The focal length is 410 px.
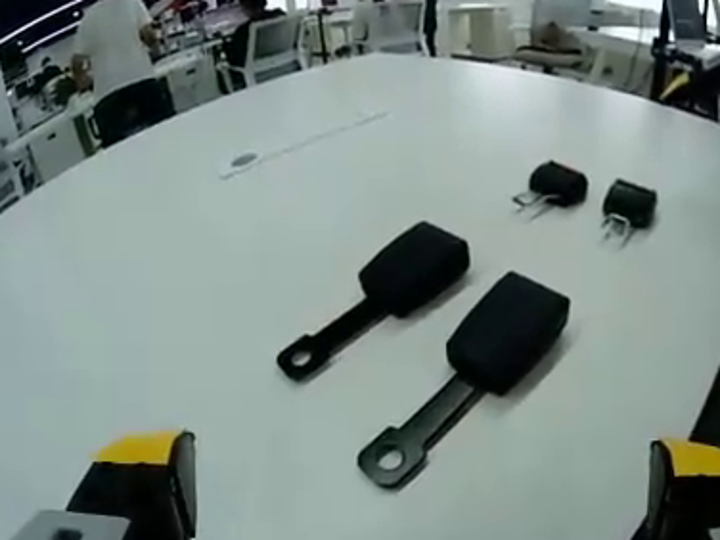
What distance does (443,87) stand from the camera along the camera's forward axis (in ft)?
2.289

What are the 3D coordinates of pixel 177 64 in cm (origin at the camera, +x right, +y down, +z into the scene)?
(-117.1, -122.4, 207.8)

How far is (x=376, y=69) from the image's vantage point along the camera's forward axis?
0.872 meters

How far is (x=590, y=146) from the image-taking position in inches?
17.36

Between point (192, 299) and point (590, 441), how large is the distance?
0.981ft

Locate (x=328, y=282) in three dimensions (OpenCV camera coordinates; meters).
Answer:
(-0.024, 0.010, 0.310)

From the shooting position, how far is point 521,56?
2261 millimetres

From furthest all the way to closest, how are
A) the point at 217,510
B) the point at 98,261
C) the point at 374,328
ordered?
the point at 98,261 → the point at 374,328 → the point at 217,510

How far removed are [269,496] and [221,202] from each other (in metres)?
0.338

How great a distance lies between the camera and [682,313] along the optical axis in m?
0.223

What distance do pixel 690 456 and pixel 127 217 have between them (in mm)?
546

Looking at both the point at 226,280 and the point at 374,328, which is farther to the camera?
the point at 226,280

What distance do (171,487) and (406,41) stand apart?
9.854ft

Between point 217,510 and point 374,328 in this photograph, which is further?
point 374,328

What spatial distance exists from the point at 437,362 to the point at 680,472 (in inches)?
6.94

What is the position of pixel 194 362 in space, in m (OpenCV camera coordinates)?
(-0.116, 0.065, 0.261)

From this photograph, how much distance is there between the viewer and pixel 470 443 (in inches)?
7.63

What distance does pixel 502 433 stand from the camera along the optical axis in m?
0.194

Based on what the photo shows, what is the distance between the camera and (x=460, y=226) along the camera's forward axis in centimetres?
34.1

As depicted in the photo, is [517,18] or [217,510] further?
[517,18]

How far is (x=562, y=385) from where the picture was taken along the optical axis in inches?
8.19

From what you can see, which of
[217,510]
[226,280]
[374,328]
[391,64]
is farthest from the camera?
[391,64]

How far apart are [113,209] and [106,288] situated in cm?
19.0
